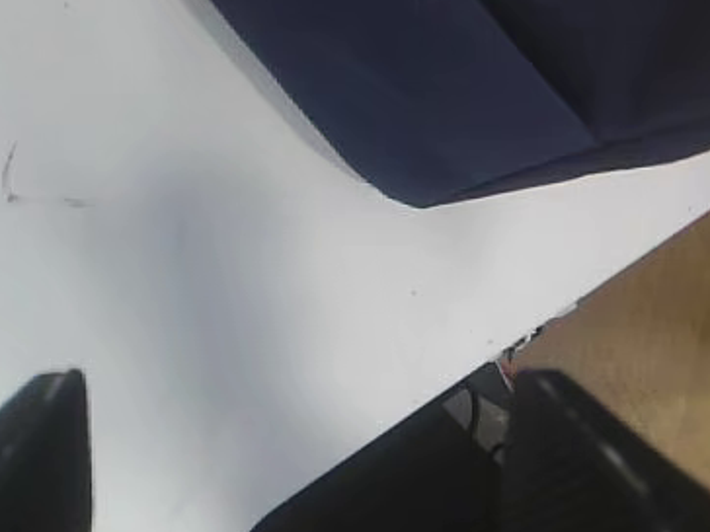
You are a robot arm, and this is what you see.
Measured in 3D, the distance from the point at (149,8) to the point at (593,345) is 112 centimeters.
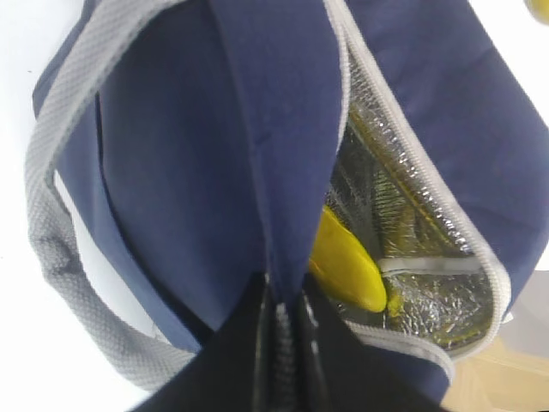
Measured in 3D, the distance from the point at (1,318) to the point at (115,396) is 9 centimeters.
